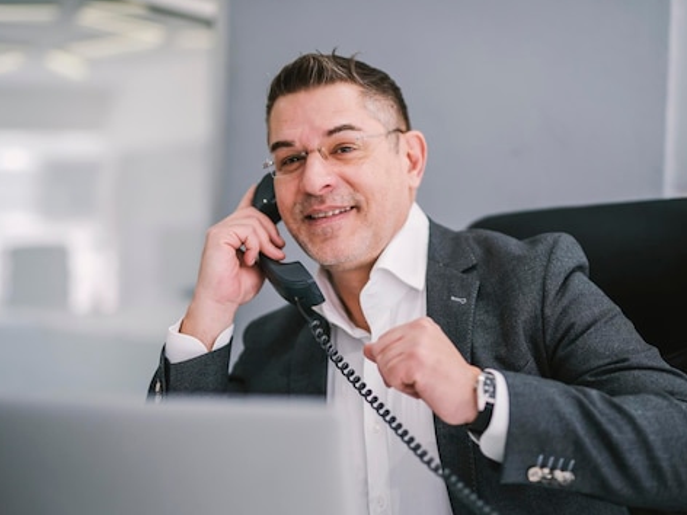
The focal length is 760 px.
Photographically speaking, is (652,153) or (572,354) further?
(652,153)

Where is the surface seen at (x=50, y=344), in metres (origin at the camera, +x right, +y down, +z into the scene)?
(-1.30, 0.38, 3.37)

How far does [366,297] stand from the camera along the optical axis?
1.34 meters

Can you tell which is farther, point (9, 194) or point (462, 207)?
point (9, 194)

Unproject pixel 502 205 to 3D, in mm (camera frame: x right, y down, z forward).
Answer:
(369, -120, 1768)

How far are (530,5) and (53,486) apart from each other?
1.48 meters

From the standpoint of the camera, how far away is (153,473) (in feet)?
1.85

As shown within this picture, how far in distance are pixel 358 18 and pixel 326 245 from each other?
2.45ft

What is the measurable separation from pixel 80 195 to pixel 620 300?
2.77 metres

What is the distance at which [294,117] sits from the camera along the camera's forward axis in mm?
1348

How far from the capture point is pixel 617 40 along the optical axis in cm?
163

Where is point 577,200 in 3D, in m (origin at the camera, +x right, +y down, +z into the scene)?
(0.52, -0.13, 1.71)

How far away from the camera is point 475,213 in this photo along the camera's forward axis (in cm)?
178

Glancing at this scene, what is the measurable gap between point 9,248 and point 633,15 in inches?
105

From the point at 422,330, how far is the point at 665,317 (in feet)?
1.57

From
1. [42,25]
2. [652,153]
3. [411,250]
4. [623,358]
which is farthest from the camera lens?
[42,25]

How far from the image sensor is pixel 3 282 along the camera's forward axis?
3.24 meters

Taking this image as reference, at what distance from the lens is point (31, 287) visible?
335 centimetres

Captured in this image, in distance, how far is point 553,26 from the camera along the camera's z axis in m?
1.68

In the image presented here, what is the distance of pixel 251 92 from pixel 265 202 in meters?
0.63

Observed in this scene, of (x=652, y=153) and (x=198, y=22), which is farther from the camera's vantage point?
(x=198, y=22)

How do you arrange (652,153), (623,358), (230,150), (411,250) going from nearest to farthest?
1. (623,358)
2. (411,250)
3. (652,153)
4. (230,150)

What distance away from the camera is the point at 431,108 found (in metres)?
1.76
